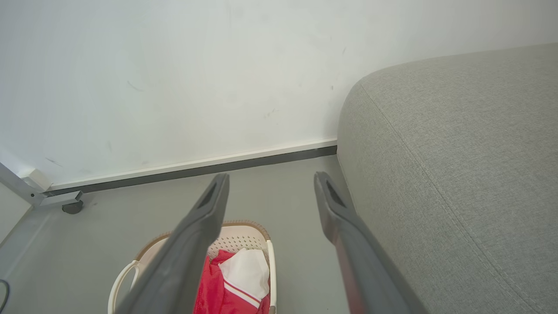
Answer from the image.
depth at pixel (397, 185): 31 centimeters
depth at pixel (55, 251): 69 centimeters
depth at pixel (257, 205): 69 centimeters
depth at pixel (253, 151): 77 centimeters
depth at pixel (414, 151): 30 centimeters
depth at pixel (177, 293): 6 centimeters
